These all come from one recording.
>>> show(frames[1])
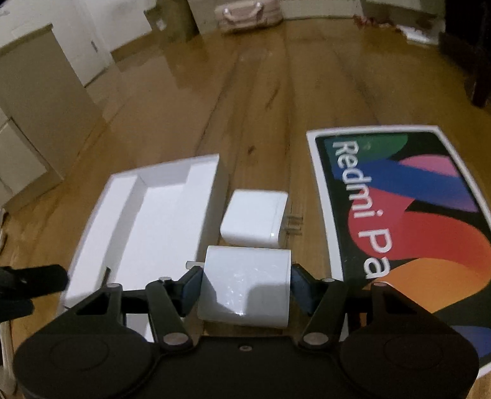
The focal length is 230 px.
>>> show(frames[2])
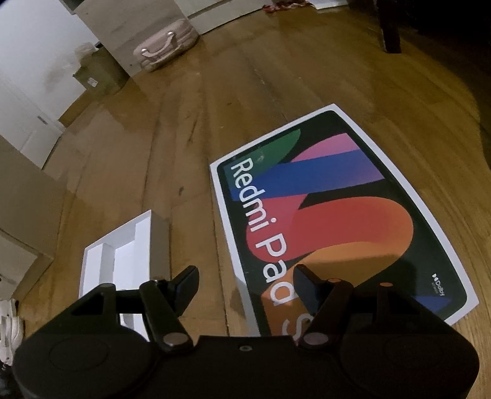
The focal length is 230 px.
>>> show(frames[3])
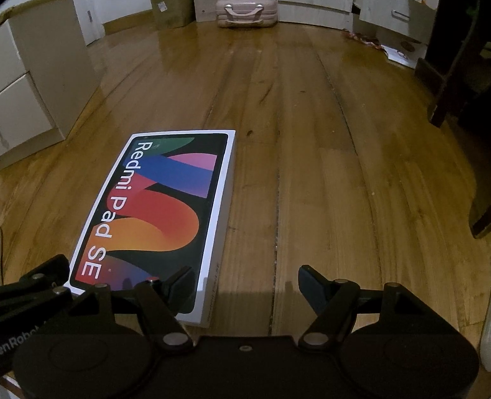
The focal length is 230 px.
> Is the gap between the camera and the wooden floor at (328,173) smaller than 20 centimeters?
No.
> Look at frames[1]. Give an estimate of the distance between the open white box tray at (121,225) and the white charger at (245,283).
Around 19.8 centimeters.
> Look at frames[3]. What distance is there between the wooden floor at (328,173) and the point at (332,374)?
I'd say 33.1 centimeters.
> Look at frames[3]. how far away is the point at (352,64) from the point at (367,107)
Best guess: 29.2 centimeters.
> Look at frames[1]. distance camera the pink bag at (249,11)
Estimated at 74.2 centimeters.
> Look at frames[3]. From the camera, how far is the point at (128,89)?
Approximately 54.8 centimeters.
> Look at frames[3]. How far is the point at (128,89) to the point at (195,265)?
They're about 55.8 centimeters apart.
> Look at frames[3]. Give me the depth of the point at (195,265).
The point at (195,265) sits about 22.9 centimeters away.
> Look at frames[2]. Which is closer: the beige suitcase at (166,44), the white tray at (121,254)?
The white tray sits closer.
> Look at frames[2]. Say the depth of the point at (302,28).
It's 55.8 centimeters away.
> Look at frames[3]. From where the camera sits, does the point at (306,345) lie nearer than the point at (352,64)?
Yes.
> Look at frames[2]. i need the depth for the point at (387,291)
It's roughly 7.5 centimeters from the lens.
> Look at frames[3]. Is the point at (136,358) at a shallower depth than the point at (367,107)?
Yes.
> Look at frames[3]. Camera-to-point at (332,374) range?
It's roughly 4.1 centimeters from the lens.
